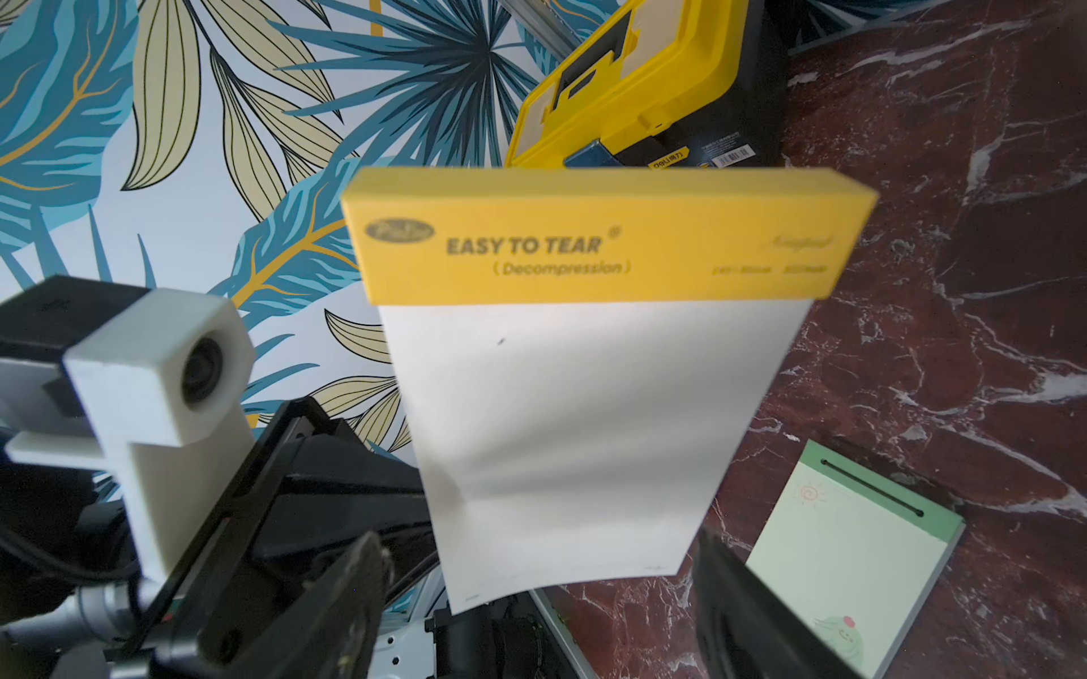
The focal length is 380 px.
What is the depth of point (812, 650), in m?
0.061
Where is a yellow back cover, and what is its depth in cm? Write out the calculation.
Location: (458, 234)
Edge pixels: (351, 236), (857, 236)
Apparent size = 857 - 351 = 506 px
Physical size ≈ 8.9 cm
Depth = focal length * physical size / apparent size = 380 * 8.9 / 506 = 6.7 cm
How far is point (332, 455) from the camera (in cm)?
15.1
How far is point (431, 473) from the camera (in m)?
0.104
